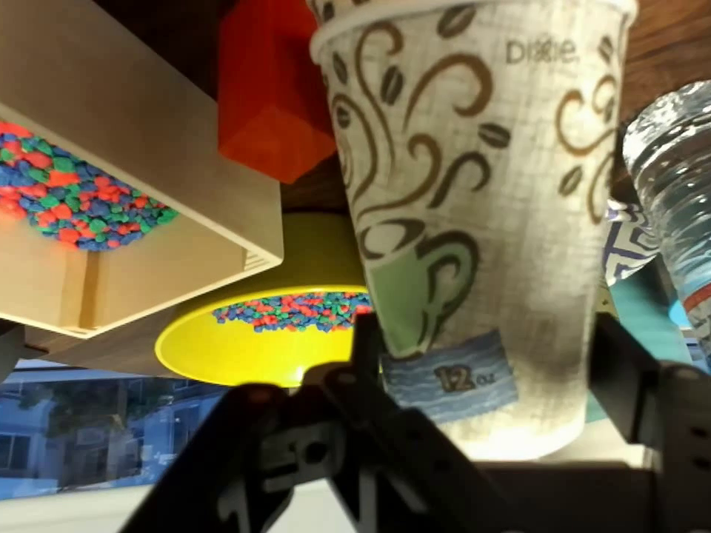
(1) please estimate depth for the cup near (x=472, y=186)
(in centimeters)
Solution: 12.3 cm
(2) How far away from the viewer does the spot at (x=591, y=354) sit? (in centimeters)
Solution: 15.2 cm
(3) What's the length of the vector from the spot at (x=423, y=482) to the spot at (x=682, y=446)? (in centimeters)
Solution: 4.5 cm
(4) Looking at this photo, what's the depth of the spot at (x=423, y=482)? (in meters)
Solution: 0.082 m
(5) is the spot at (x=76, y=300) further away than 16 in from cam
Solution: No
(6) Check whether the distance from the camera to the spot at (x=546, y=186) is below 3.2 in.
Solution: No
